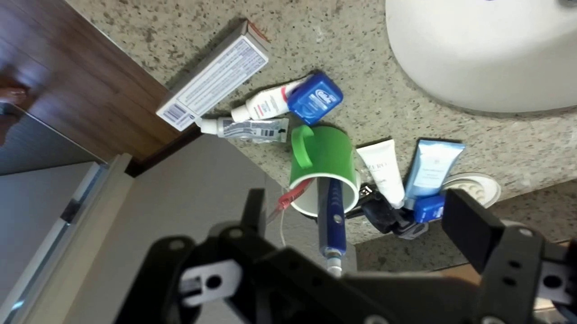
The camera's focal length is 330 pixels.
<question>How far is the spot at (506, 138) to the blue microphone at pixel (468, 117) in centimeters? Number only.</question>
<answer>Can't see any blue microphone</answer>
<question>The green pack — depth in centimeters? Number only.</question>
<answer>No green pack in view</answer>
